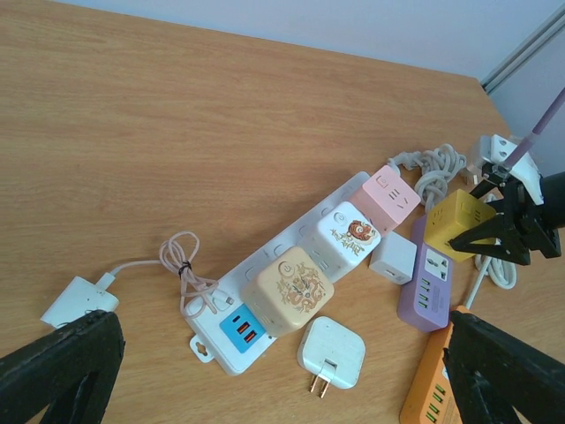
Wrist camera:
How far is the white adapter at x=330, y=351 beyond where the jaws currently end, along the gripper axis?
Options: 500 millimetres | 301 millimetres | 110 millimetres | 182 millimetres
182 millimetres
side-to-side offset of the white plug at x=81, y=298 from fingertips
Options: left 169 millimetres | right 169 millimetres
left 169 millimetres
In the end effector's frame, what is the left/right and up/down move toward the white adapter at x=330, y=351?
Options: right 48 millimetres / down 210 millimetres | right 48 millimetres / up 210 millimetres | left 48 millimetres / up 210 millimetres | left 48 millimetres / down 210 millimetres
right 48 millimetres / down 210 millimetres
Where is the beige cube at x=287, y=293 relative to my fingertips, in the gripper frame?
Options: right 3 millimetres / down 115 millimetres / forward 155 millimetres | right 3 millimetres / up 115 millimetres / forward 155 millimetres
right 3 millimetres / down 115 millimetres / forward 155 millimetres
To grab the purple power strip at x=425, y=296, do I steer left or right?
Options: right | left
right
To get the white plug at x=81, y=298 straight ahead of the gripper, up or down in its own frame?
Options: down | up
down
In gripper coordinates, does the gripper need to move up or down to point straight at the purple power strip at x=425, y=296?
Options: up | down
down
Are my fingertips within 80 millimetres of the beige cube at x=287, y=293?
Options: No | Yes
No
